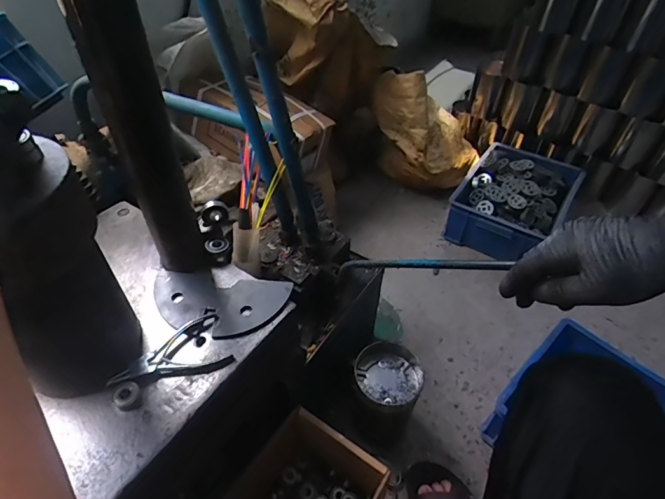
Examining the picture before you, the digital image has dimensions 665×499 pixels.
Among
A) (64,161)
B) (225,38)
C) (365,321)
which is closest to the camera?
(64,161)

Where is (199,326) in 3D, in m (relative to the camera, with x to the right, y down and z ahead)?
(-0.172, 0.099, 0.544)

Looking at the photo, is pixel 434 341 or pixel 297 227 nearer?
pixel 297 227

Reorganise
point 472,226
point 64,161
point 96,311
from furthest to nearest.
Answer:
point 472,226
point 96,311
point 64,161

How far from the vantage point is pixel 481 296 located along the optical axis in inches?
45.11

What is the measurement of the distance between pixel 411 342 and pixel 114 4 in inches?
36.31

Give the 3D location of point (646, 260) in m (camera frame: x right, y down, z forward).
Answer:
(0.248, 0.008, 0.332)

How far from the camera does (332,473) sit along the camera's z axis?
2.610 ft

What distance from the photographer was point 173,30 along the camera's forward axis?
102.3 centimetres

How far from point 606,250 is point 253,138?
0.486 metres

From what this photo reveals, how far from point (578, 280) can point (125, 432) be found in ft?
1.569

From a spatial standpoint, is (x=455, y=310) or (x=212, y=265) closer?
(x=212, y=265)

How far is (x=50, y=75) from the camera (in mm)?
626

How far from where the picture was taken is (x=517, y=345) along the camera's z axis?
3.512ft

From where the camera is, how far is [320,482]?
0.805 m

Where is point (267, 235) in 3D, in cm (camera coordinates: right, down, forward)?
(-12.6, -2.8, 81.5)

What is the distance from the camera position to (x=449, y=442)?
35.29 inches

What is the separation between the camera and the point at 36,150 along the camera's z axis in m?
0.368

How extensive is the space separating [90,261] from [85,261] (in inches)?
0.54

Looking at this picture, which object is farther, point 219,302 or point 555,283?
point 219,302

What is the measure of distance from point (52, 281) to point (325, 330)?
19.53 inches

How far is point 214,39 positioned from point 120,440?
493 mm

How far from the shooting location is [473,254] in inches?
50.78
